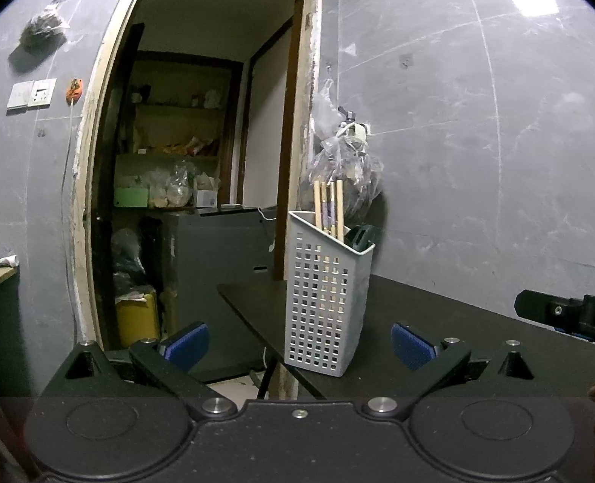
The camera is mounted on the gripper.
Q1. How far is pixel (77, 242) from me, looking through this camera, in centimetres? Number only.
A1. 63.9

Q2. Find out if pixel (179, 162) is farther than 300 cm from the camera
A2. No

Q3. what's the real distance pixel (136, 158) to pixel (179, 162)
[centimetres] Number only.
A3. 32.5

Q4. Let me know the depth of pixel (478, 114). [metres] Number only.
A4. 0.532

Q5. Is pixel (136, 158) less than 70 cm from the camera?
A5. No

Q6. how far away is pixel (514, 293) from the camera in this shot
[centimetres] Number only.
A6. 47.2

